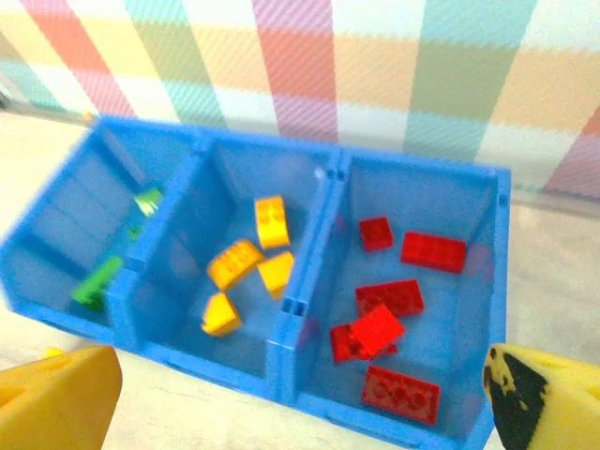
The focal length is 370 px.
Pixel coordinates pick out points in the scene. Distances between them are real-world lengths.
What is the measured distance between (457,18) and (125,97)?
0.49m

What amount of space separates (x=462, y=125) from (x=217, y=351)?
370 mm

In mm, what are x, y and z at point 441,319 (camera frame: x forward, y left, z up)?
(372, -147, -94)

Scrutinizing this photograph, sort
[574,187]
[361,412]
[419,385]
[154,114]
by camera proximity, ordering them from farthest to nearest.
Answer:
[154,114], [574,187], [419,385], [361,412]

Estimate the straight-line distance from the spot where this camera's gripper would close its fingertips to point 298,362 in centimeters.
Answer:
20.9

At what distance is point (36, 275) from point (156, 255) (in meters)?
0.16

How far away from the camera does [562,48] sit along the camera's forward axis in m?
0.32

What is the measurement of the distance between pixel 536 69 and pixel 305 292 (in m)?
0.30

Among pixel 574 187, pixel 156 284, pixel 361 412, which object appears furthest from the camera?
pixel 574 187

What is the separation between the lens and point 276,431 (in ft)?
1.13

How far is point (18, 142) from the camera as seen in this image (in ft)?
2.04

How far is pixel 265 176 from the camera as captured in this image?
0.42 m

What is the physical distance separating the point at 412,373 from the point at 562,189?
30.0 centimetres

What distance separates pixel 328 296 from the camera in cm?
37.1

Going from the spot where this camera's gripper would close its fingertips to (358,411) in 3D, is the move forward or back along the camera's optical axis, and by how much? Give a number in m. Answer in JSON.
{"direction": "forward", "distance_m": 0.201}

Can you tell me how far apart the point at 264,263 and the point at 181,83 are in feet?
0.98

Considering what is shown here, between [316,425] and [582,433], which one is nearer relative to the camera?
[582,433]

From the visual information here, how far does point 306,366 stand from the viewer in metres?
0.32

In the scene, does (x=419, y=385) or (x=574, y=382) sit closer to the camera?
(x=574, y=382)

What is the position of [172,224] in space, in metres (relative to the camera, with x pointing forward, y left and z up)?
(0.357, 0.119, 0.002)

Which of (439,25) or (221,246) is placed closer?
(439,25)

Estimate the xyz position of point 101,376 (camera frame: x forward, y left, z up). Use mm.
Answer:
(86, 46, -35)

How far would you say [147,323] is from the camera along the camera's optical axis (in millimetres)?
347

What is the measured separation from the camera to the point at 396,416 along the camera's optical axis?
12.94 inches

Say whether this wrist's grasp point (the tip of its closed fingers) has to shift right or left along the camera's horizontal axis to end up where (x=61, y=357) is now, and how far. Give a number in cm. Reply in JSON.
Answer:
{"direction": "left", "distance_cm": 5.5}

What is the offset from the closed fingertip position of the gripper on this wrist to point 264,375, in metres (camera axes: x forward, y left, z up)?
(0.275, 0.032, -0.114)

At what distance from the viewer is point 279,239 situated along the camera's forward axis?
0.41 meters
